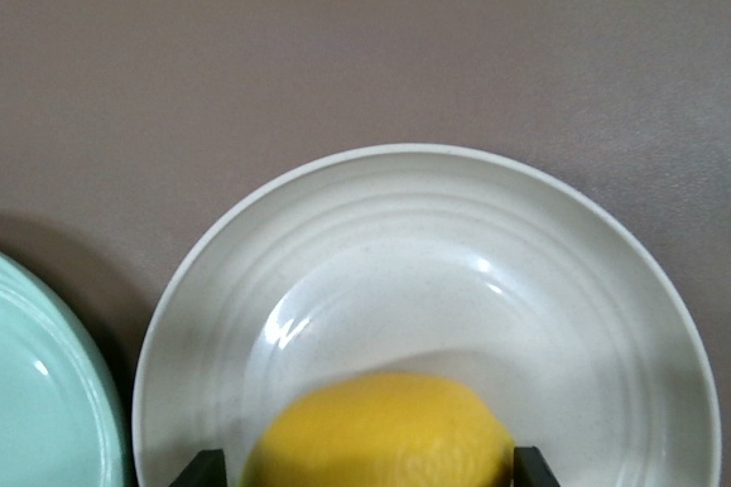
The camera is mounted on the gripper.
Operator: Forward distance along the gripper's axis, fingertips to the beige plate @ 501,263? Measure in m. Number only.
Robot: 0.013
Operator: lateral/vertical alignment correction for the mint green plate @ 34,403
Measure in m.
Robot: left 0.138, then up 0.005
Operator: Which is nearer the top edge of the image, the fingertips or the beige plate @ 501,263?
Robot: the beige plate @ 501,263
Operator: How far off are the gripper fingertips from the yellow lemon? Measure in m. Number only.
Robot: 0.034
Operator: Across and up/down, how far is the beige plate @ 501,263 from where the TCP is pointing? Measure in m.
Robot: right 0.045, then up 0.063
